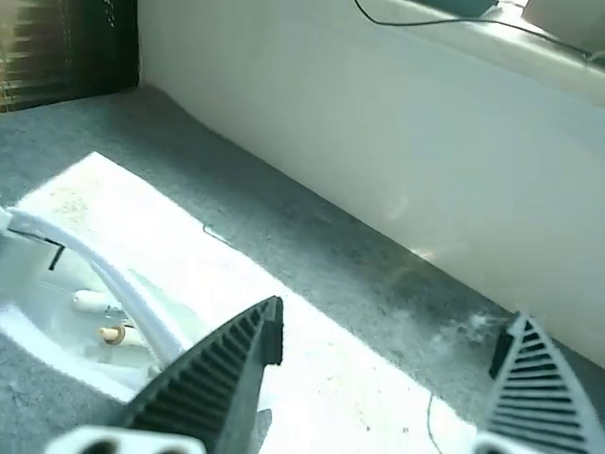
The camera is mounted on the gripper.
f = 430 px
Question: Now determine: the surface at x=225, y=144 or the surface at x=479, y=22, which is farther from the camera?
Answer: The surface at x=225, y=144

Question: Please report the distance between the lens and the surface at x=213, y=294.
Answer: Approx. 42.0 cm

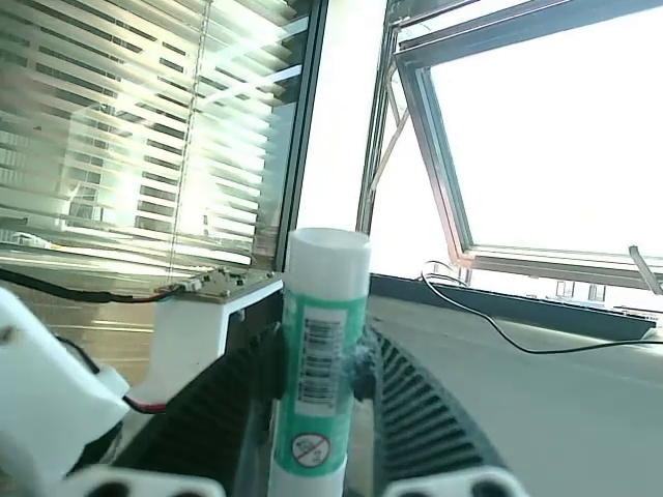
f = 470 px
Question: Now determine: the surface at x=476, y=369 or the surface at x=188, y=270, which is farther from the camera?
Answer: The surface at x=188, y=270

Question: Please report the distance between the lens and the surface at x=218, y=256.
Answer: Approx. 73.2 cm

